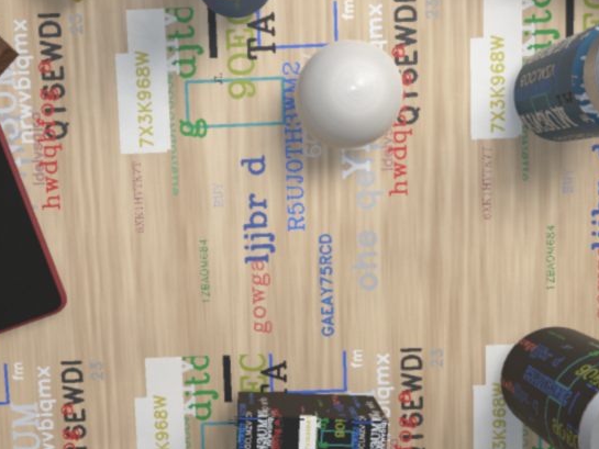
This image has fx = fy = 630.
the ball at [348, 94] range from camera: 37.0 centimetres
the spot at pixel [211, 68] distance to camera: 42.6 centimetres
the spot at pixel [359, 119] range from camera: 37.6 centimetres
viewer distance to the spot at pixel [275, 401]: 42.6 centimetres
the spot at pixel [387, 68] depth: 37.9 centimetres
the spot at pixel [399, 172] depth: 44.3 centimetres
